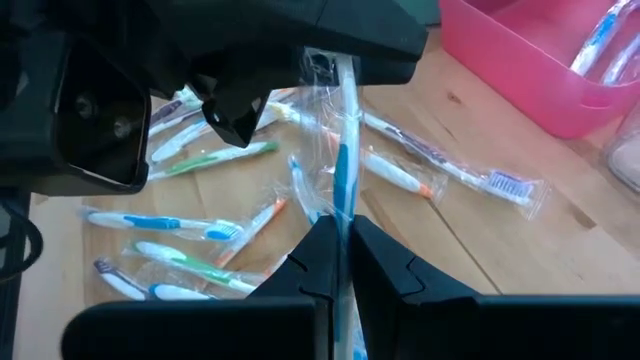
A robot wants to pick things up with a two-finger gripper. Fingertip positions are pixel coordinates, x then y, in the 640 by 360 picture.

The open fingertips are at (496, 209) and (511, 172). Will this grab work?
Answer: Yes

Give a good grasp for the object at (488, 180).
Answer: [[492, 210], [510, 170]]

